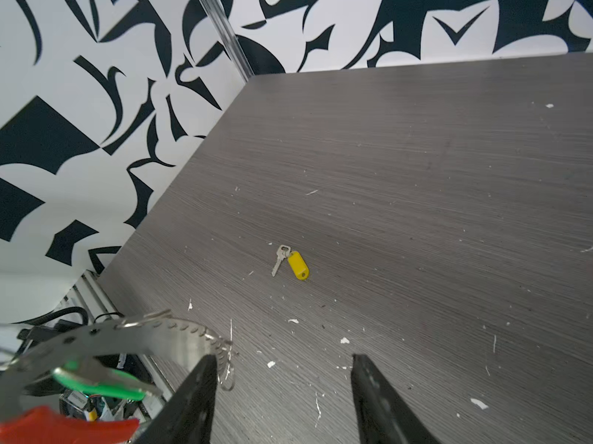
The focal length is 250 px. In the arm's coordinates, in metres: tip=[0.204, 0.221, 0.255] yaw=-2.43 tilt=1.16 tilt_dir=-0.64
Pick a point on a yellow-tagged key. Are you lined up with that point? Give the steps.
Yellow-tagged key: pixel (298, 264)
Where the gripper would land if lowered vertically: (382, 401)
Offset right in the image ≈ -0.087 m
Offset up in the image ≈ 0.172 m
Image right, in the arm's axes = (cos(yaw), sin(yaw)) = (cos(-2.43), sin(-2.43)) = (-0.757, -0.653)
Image up, in the arm's axes = (-sin(yaw), cos(yaw)) = (0.653, -0.757)
Move = offset right × image right + offset up × image up = -0.087 × (-0.757, -0.653) + 0.172 × (0.653, -0.757) = (0.178, -0.073) m
New position = tip + move = (0.204, 0.221) + (0.178, -0.073) = (0.382, 0.148) m
Length of the move = √(0.178² + (-0.073)²) = 0.192 m
Lined up (within 0.02 m)? 0.192 ≥ 0.02, so no
